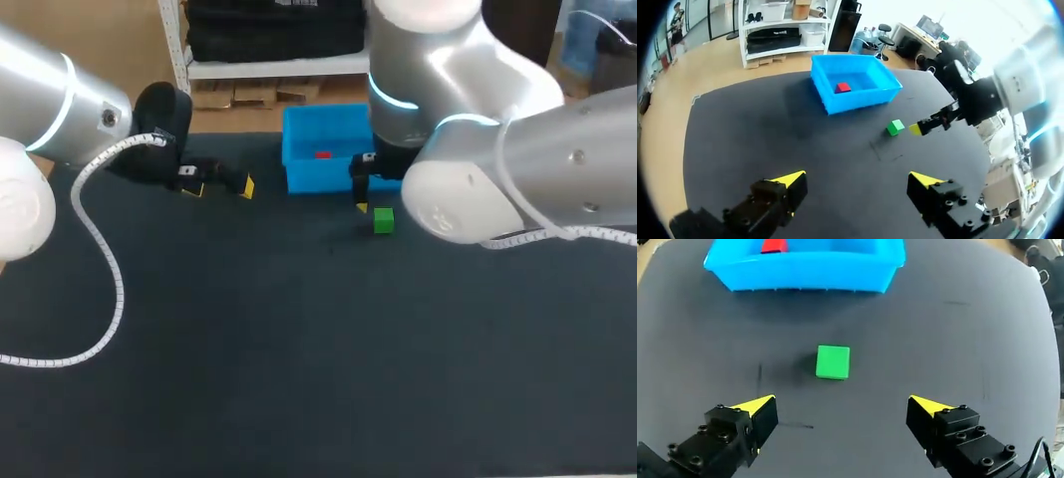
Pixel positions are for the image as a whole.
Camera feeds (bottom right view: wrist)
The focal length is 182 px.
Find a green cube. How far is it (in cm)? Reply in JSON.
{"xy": [833, 361], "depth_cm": 17.0}
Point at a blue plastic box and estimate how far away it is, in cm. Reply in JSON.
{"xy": [807, 278], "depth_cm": 19.7}
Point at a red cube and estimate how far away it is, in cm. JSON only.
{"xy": [774, 243], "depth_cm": 20.7}
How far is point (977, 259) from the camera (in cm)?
26.7
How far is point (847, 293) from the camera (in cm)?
22.4
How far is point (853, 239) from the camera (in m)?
0.252
